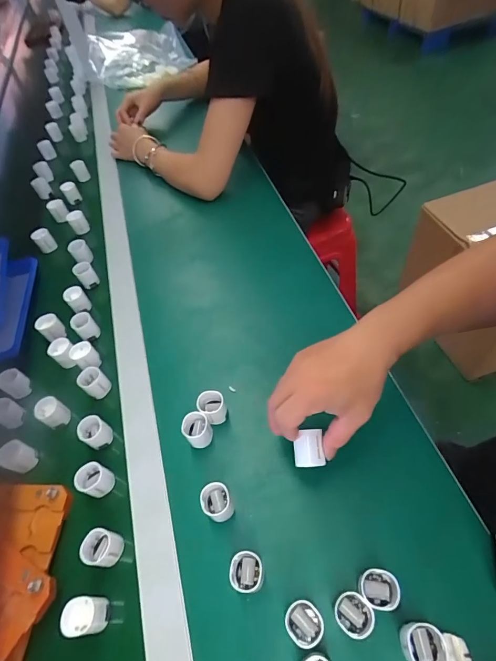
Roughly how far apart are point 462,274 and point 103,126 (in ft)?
2.964

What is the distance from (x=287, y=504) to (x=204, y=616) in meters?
0.122

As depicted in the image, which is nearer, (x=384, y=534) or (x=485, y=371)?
(x=384, y=534)

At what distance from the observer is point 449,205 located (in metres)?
1.189

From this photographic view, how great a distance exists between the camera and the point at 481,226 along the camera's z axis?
1.274 meters

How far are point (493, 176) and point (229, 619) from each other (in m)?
2.591

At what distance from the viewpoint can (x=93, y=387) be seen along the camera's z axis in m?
0.490

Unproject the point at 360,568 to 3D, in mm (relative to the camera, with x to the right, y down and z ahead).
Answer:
(106, 226, 354)

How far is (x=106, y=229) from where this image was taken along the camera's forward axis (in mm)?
756

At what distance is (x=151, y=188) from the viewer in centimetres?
76.1

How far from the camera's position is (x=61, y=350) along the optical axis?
543 mm

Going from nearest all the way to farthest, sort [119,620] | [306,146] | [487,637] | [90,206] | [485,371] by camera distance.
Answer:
[487,637]
[119,620]
[90,206]
[306,146]
[485,371]

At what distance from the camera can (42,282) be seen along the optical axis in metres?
0.690

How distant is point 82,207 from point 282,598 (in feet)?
2.544

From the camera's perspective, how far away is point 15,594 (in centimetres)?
36.0

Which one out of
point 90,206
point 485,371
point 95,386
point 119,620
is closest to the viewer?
point 119,620

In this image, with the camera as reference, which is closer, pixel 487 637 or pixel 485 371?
pixel 487 637

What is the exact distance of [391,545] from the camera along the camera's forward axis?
0.359 m

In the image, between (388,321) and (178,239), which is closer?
(388,321)

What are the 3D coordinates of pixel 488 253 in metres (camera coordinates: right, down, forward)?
(0.242, -0.077, 0.376)

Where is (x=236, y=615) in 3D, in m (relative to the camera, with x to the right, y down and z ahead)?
(-0.010, 0.258, 0.338)

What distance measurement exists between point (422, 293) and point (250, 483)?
267mm

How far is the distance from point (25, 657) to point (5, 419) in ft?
0.842
